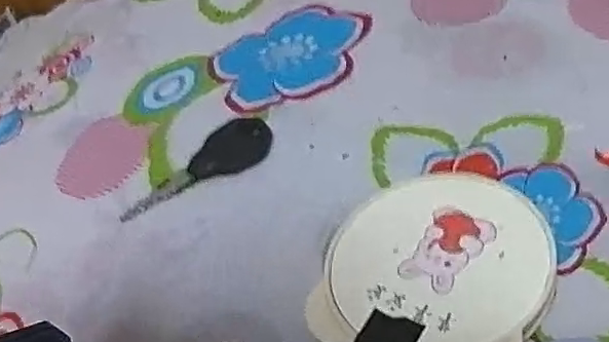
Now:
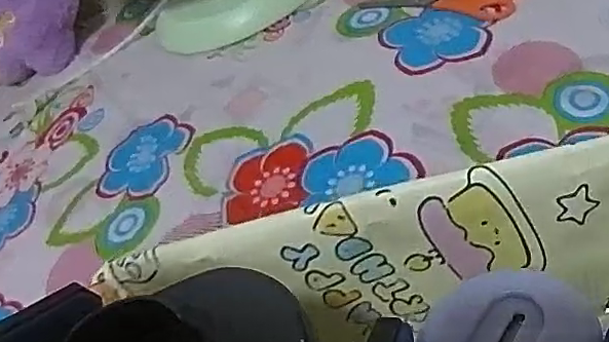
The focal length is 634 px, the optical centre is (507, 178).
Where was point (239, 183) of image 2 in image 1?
out of view
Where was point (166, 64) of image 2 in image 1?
out of view
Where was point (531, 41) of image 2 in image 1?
out of view
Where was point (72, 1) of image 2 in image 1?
out of view
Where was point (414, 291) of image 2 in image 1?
out of view
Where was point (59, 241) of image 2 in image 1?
out of view
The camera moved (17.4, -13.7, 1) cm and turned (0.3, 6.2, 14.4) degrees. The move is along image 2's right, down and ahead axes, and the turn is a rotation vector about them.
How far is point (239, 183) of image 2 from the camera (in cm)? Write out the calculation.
Match in image 1: out of view, so can't triangulate
Depth by eye ≈ 34.6 cm
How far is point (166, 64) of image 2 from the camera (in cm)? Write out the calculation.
Match in image 1: out of view, so can't triangulate
Depth by eye ≈ 46.5 cm
